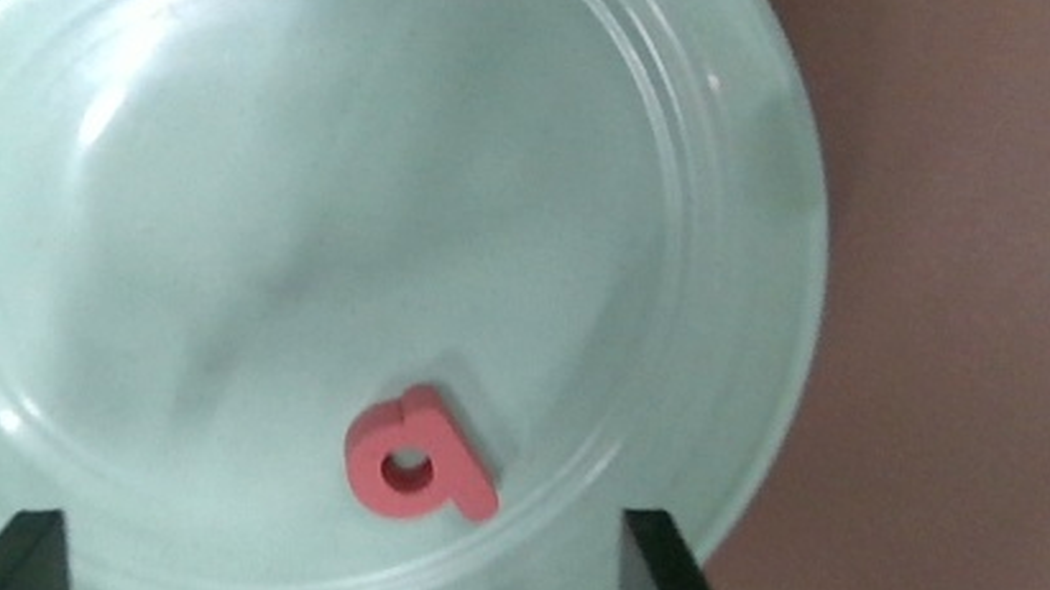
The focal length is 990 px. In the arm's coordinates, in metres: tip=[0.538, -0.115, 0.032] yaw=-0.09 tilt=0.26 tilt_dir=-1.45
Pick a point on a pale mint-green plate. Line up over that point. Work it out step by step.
Pale mint-green plate: pixel (210, 75)
Where the gripper would land: (347, 407)
Gap right in the image ≈ -0.022 m
Gap up in the image ≈ 0.069 m
Image right, in the arm's axes = (cos(yaw), sin(yaw)) = (cos(-0.09), sin(-0.09)) = (0.996, -0.090)
Image up, in the arm's axes = (-sin(yaw), cos(yaw)) = (0.090, 0.996)
Move = gap right × image right + gap up × image up = -0.022 × (0.996, -0.090) + 0.069 × (0.090, 0.996) = (-0.016, 0.071) m
Goal = tip + move = (0.538, -0.115) + (-0.016, 0.071) = (0.522, -0.044) m
Length of the move = √((-0.016)² + 0.071²) = 0.073 m
Lined up before moving (within 0.02 m)? 0.073 ≥ 0.02, so no
